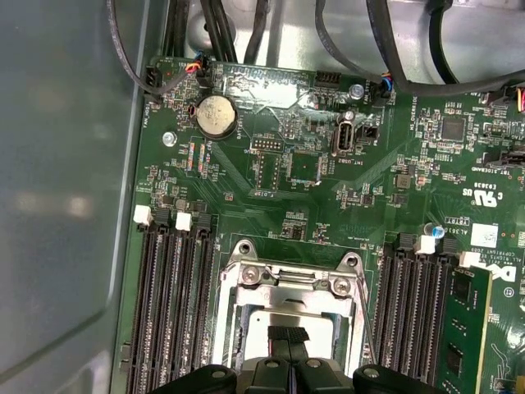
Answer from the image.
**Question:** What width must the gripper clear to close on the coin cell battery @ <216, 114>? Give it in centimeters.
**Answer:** Probably around 2.2 cm.

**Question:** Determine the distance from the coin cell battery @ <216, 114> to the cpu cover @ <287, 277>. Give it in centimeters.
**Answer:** Close to 9.0 cm.

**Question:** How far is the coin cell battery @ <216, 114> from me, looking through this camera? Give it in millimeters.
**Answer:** The depth is 165 mm.

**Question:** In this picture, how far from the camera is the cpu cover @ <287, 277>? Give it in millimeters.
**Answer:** I'd say 164 mm.

